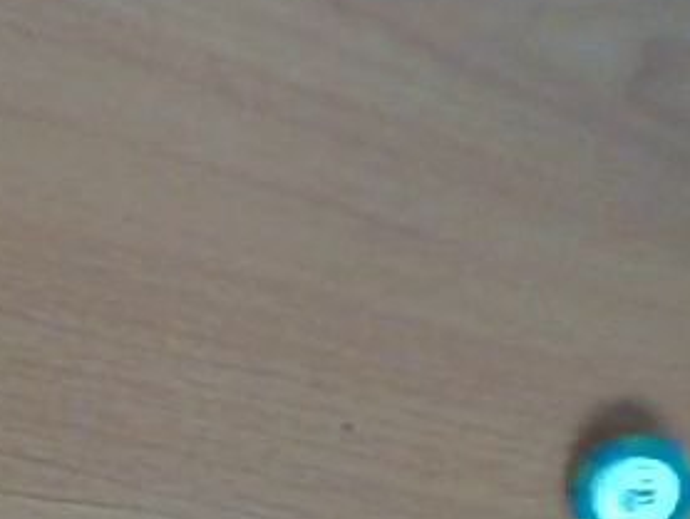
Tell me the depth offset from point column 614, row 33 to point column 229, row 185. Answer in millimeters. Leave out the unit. -50
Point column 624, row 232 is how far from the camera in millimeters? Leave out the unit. 324
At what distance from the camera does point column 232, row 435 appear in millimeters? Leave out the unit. 272
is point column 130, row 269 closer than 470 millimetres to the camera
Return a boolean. True
